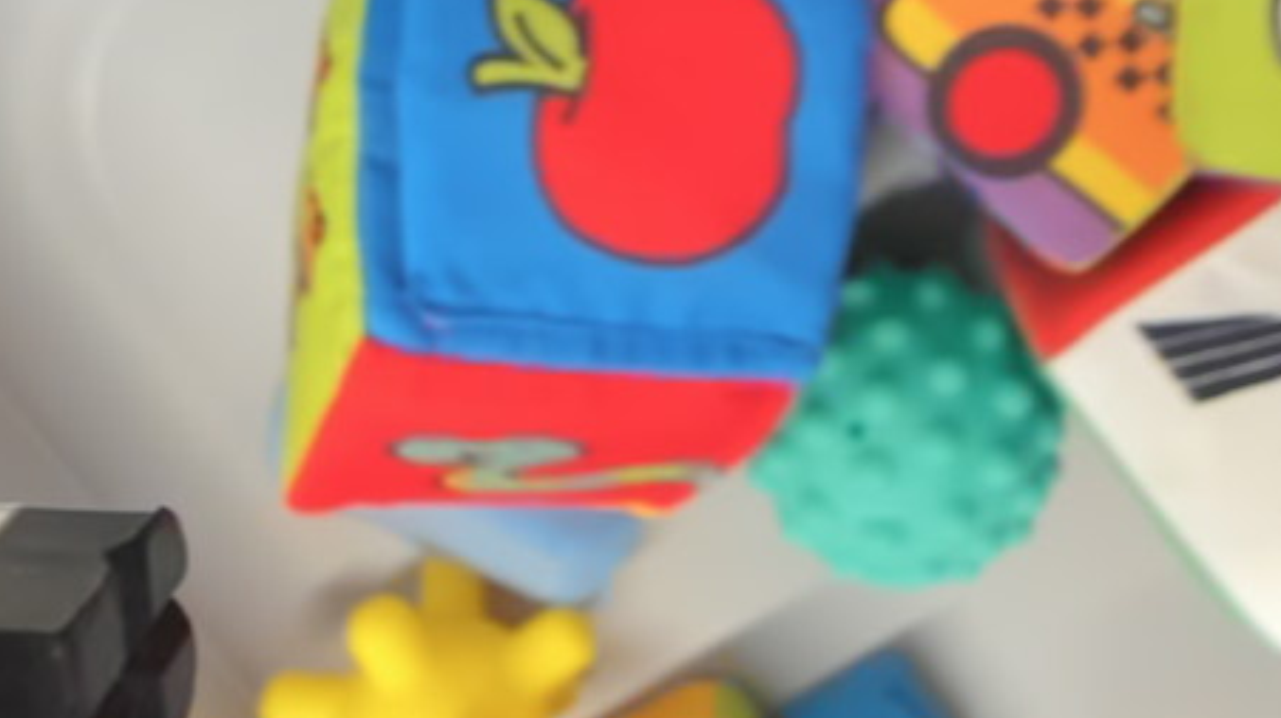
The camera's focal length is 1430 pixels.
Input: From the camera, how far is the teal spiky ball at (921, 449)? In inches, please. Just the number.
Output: 11.0
